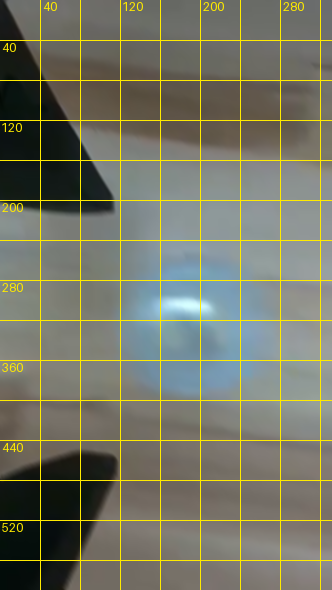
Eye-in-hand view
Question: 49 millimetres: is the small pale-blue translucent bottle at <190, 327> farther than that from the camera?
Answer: Yes

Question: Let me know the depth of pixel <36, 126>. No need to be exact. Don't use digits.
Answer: Sixty-eight millimetres

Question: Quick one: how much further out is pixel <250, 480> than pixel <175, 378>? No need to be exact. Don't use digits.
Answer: Fifty-five millimetres

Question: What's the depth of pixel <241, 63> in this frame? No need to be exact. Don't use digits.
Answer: One hundred seventy-two millimetres

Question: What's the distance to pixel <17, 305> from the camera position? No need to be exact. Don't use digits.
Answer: One hundred sixty-one millimetres

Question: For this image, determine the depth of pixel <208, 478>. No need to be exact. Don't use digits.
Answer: One hundred fifty-three millimetres

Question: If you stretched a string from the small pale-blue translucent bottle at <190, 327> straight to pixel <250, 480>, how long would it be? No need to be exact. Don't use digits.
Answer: Eighty-one millimetres

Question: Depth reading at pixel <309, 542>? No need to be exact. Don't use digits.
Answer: One hundred fifty-one millimetres

